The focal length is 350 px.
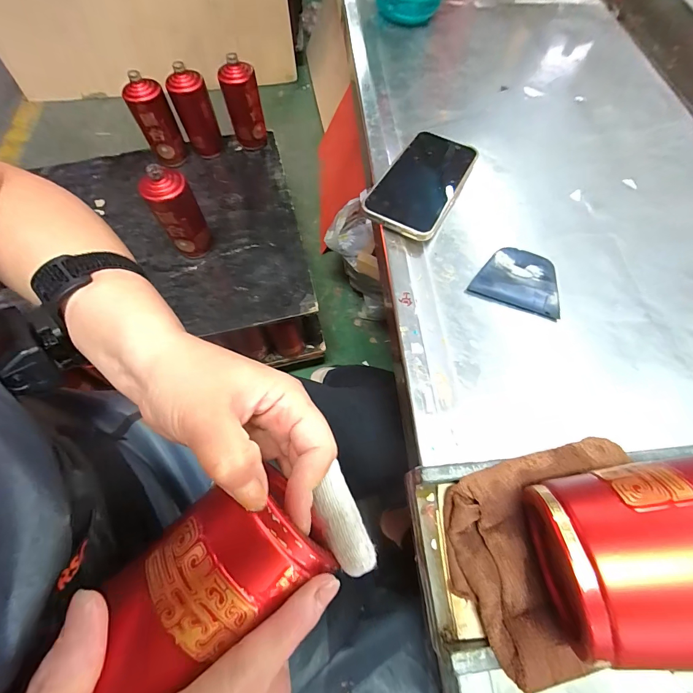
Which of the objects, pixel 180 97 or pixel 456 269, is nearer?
pixel 456 269

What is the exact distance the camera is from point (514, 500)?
206 mm

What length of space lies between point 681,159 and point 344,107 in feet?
3.171

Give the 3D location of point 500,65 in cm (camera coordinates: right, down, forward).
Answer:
(21.8, -39.8, 50.2)

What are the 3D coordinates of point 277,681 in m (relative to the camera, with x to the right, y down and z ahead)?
(-0.032, 0.156, 0.166)

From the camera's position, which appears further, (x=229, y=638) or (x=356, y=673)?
(x=356, y=673)

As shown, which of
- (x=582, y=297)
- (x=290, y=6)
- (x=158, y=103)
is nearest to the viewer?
(x=582, y=297)

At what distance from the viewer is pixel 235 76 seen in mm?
770

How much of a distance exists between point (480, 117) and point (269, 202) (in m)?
0.537

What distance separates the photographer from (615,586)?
6.02 inches

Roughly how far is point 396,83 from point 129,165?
0.722 meters

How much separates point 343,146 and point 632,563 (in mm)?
1267

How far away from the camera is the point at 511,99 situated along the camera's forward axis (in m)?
0.458

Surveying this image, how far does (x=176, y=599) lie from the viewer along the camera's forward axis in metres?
0.150

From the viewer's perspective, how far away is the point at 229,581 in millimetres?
152

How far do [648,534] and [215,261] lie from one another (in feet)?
2.551

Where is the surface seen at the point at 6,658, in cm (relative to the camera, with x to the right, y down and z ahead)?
(-14.1, 13.0, 14.7)

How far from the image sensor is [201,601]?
0.149m

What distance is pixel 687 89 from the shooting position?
20.68 inches

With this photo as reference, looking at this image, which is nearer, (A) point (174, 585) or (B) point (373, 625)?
(A) point (174, 585)

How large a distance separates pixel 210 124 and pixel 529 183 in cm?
77.4

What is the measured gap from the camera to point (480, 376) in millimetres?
292

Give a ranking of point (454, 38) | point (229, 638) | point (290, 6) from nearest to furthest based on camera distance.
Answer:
1. point (229, 638)
2. point (454, 38)
3. point (290, 6)
